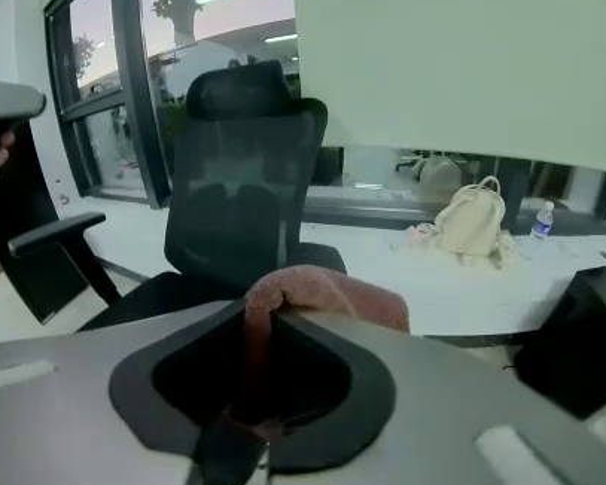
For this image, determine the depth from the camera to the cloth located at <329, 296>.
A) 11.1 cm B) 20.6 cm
A)
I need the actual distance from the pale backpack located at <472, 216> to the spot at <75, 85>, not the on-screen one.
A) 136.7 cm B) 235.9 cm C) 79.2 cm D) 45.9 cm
B)
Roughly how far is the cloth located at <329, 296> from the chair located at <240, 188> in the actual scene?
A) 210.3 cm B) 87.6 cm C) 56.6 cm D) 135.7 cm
C)
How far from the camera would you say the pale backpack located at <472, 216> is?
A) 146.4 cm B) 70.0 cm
B)
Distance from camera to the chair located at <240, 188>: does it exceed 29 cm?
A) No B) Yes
B)
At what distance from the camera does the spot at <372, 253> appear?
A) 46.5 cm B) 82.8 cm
B)
